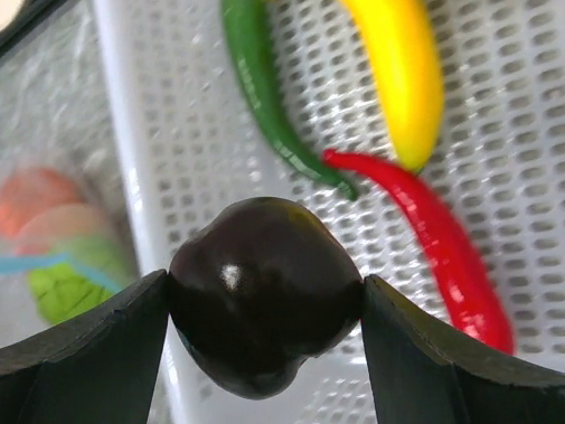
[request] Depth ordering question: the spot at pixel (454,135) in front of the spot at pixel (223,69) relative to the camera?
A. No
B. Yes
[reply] B
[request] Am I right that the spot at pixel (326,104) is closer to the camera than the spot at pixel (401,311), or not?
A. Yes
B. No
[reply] B
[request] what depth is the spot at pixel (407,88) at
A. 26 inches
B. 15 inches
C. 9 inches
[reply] C
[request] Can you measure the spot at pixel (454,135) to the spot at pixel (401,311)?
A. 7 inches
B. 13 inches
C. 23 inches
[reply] A
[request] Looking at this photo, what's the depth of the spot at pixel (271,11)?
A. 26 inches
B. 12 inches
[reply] B
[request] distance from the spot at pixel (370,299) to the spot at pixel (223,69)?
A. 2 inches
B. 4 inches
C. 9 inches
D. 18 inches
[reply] C
